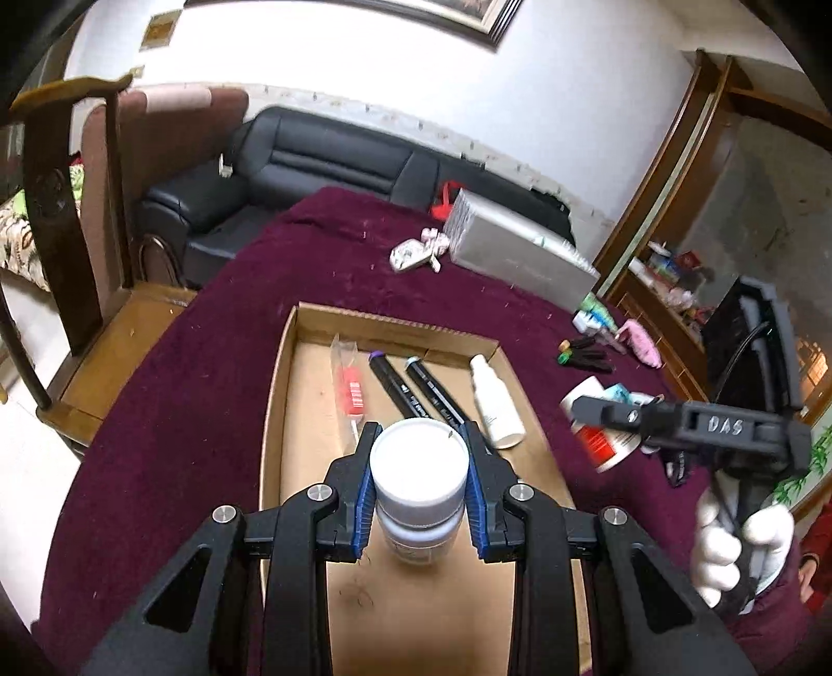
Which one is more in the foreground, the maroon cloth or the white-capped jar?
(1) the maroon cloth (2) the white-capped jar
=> (2)
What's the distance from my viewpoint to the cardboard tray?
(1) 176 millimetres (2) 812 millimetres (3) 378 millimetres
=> (1)
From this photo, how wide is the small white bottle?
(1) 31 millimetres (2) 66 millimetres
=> (1)
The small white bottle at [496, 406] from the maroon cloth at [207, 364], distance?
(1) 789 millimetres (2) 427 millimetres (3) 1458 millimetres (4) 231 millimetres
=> (4)
